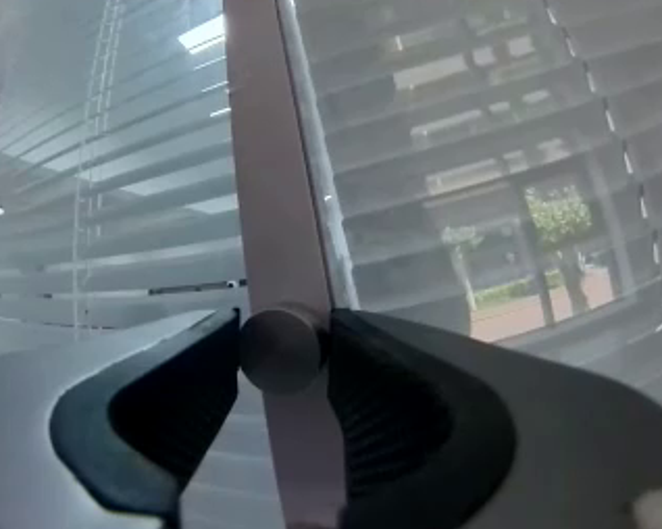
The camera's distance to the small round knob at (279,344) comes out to 11 cm.
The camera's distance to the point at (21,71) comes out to 22 cm.
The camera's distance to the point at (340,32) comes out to 13 cm.
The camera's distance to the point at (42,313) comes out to 19 cm.
